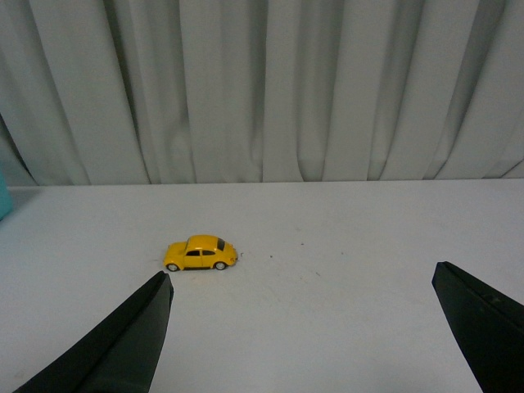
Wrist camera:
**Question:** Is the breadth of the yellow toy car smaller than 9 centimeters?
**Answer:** yep

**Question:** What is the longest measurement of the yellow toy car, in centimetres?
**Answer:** Around 10.0 centimeters long.

